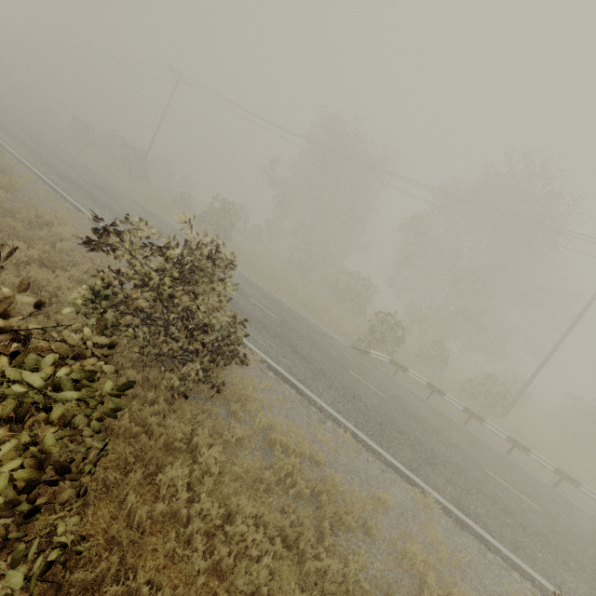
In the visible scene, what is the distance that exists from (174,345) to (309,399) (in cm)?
498

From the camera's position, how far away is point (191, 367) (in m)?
5.82

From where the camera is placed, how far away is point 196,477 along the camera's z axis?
5266mm

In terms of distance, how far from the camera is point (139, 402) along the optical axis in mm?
6273

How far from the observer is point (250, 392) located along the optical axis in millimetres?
7602

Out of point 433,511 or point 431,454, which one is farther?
point 431,454

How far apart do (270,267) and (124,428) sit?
20563 mm

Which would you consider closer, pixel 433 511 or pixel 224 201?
pixel 433 511

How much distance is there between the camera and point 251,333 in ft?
37.1

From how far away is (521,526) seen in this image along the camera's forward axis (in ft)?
27.9

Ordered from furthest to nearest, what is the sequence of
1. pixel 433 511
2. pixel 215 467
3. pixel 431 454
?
1. pixel 431 454
2. pixel 433 511
3. pixel 215 467

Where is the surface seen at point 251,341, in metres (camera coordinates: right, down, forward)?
(-1.67, 1.57, 10.78)

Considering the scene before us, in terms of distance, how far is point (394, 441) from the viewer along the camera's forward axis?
930 centimetres

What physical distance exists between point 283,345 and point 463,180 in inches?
1050

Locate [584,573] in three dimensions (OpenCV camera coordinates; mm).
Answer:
(7672, 7373, 7984)

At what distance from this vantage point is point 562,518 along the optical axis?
10.2m

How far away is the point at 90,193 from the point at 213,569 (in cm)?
2030

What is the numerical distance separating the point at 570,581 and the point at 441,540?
3.89m

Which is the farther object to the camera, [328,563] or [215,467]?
[215,467]

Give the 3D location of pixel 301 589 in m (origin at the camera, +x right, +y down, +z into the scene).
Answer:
(0.05, 4.51, 4.61)

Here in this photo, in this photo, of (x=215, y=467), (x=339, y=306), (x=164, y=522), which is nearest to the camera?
(x=164, y=522)
